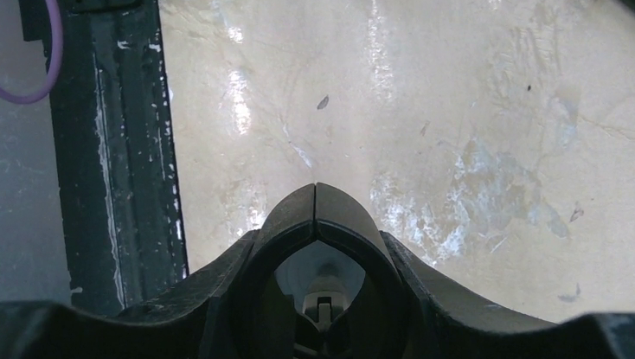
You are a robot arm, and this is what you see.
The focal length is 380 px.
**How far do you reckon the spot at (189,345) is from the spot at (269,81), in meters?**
~0.301 m.

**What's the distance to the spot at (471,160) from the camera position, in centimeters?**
~32.4 cm.

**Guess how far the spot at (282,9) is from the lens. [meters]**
~0.341 m.

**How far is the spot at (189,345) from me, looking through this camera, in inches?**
~2.5 in.

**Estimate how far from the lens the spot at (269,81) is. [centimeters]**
~34.2 cm.

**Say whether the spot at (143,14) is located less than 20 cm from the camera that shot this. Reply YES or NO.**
NO.

